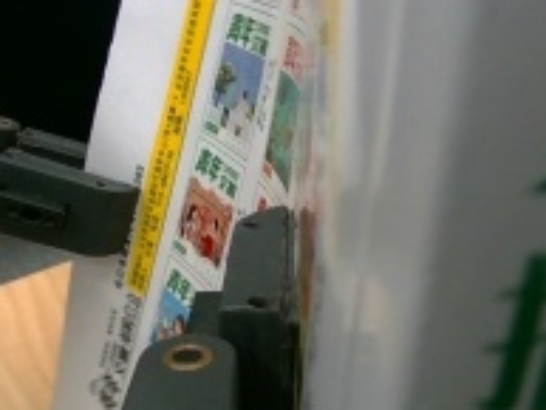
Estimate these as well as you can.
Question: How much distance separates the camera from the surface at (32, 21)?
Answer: about 1199 millimeters

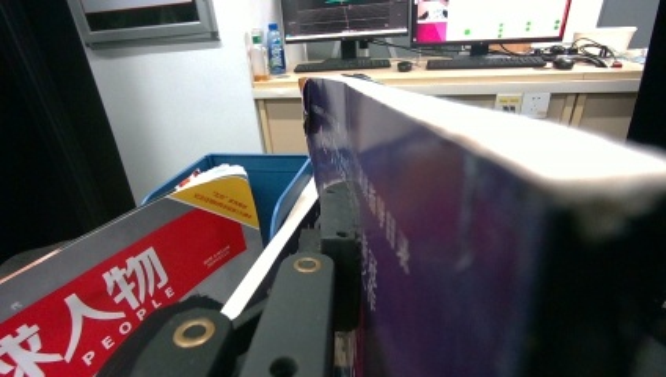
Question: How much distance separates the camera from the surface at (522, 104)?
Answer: about 1187 millimeters

